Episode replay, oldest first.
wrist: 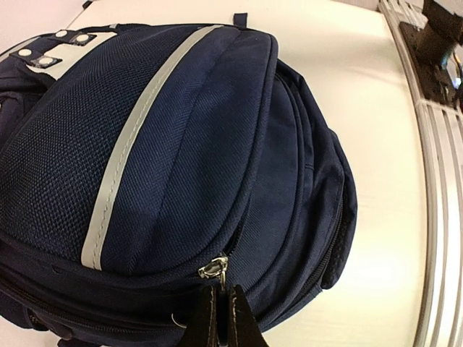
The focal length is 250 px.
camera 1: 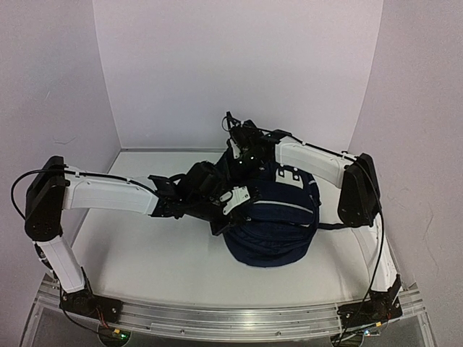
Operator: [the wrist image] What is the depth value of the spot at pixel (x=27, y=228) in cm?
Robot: 7.7 centimetres.
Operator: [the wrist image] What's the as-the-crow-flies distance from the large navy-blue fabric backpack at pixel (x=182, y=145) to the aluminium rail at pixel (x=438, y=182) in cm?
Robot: 29.3 centimetres.
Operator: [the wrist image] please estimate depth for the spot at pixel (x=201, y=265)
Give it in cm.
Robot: 9.0 centimetres.
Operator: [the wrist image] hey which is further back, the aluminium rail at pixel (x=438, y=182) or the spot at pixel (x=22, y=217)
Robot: The aluminium rail at pixel (x=438, y=182).
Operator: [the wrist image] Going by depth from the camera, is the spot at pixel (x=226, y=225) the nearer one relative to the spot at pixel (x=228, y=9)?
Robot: Yes.
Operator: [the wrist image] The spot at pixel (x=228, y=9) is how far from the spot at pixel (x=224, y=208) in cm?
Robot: 42.9 centimetres.
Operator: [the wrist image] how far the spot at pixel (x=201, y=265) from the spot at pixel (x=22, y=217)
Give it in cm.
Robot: 7.9 centimetres.
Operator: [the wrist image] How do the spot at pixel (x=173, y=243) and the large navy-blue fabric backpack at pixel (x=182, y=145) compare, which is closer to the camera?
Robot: The spot at pixel (x=173, y=243).
